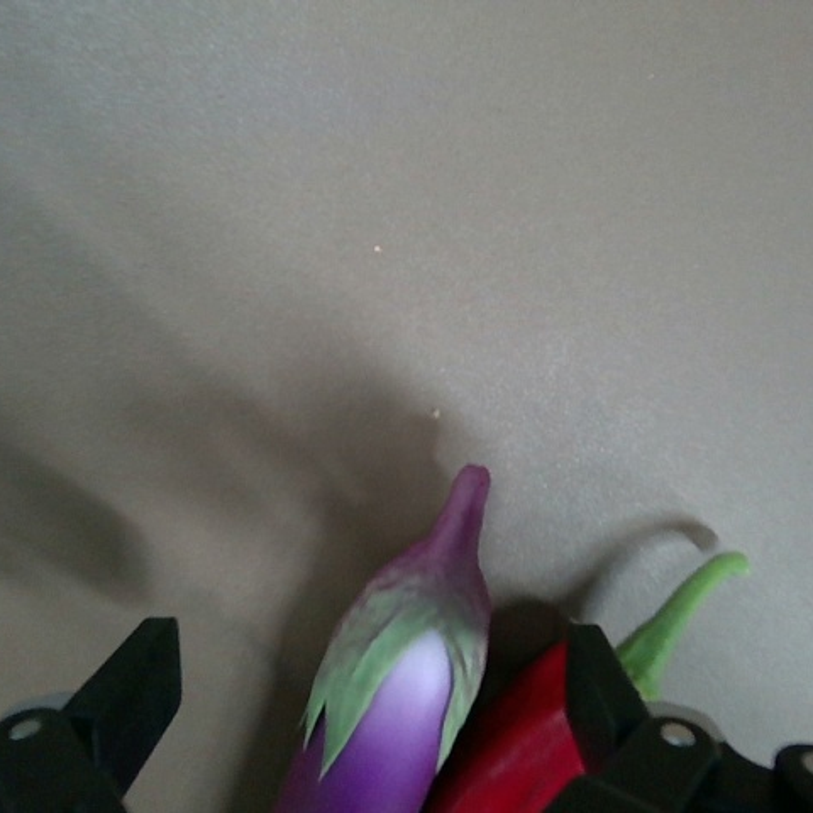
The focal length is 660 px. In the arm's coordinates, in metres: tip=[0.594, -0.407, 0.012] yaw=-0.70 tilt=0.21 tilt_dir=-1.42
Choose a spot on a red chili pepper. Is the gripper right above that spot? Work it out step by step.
Red chili pepper: at (517, 757)
Where the gripper would land: (374, 661)
Gap right in the image ≈ 0.035 m
Gap up in the image ≈ -0.027 m
Image right, in the arm's axes = (cos(yaw), sin(yaw)) = (cos(-0.70), sin(-0.70)) = (0.765, -0.644)
Image up, in the arm's axes = (-sin(yaw), cos(yaw)) = (0.644, 0.765)
Move = gap right * image right + gap up * image up = 0.035 * (0.765, -0.644) + (-0.027) * (0.644, 0.765) = (0.009, -0.043) m
Target = tip + move = (0.594, -0.407) + (0.009, -0.043) = (0.603, -0.450) m
Distance to move = sqrt(0.009^2 + (-0.043)^2) = 0.044 m
Lined up (within 0.02 m)? 0.044 >= 0.02, so no
